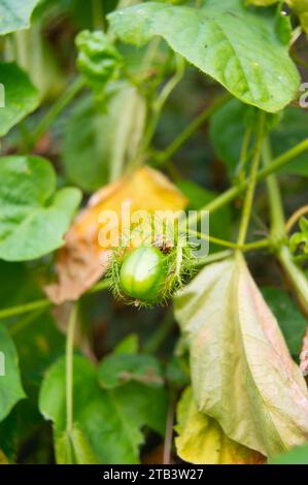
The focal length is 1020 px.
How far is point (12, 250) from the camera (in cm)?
39.7
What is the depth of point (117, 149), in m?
0.500
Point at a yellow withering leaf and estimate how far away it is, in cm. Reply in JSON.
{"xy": [89, 228], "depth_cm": 45.2}
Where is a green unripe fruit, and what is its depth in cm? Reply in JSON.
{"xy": [143, 273], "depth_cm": 34.1}
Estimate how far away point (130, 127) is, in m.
0.504
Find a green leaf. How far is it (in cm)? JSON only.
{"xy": [102, 412], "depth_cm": 42.7}
